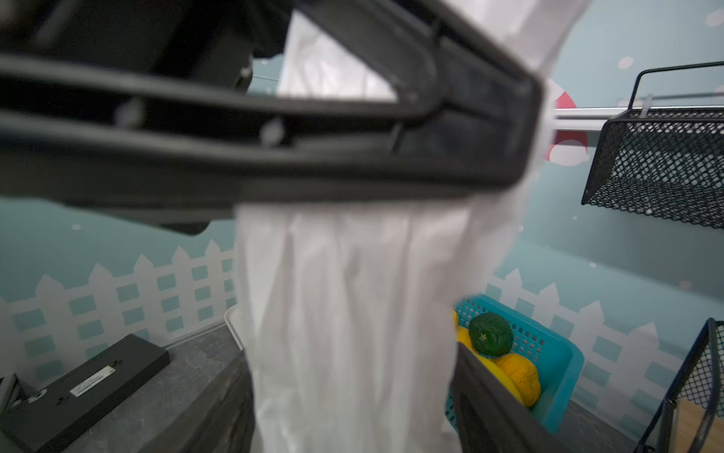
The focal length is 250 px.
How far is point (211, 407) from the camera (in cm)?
6.1
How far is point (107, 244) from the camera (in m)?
0.451
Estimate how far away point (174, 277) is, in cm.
53.2
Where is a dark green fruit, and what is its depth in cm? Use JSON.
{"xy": [491, 334], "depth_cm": 42.7}
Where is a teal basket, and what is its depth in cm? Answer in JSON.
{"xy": [556, 357], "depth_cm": 39.8}
